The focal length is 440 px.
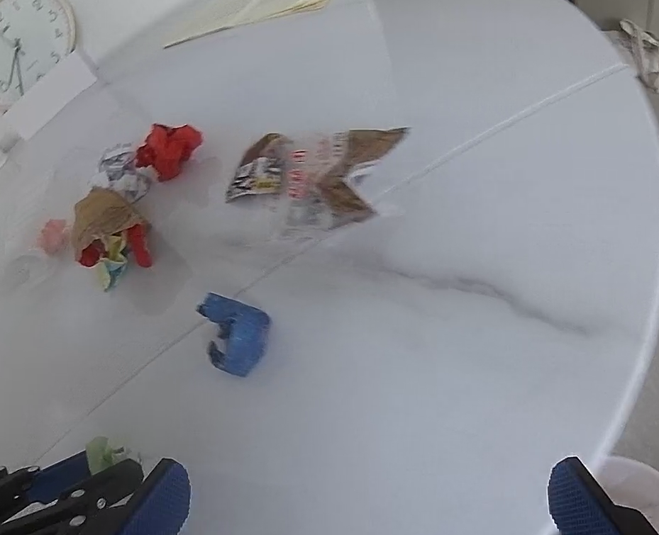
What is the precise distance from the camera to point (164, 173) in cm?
38.8

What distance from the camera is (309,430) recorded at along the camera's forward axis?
0.223m

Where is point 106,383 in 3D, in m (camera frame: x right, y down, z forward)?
(-0.170, 0.080, 0.290)

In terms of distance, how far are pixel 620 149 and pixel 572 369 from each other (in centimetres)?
18.2

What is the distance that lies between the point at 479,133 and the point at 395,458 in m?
0.238

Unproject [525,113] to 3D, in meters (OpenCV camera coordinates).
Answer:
(0.150, -0.128, 0.307)

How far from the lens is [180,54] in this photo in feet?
1.985

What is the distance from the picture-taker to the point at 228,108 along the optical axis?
17.32 inches

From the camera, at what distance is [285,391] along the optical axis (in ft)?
0.790

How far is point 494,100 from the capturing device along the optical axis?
1.064ft

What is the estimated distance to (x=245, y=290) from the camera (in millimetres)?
290

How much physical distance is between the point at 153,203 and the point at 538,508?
38.8 cm

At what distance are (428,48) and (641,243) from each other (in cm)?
28.6

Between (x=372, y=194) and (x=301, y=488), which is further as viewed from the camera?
(x=372, y=194)

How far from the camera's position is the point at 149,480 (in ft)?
0.294

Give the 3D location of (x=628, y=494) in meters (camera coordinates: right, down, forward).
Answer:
(0.339, 0.245, 0.359)

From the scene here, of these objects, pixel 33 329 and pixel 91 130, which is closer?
pixel 33 329

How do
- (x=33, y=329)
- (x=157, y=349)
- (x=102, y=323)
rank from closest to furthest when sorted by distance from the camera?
(x=157, y=349)
(x=102, y=323)
(x=33, y=329)

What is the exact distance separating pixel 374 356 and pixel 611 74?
1.103ft

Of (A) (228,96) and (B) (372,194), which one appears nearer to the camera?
(B) (372,194)

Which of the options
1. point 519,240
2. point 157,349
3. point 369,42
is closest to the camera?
point 519,240

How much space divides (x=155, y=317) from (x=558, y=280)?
27.4 cm

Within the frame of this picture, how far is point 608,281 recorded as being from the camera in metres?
0.214
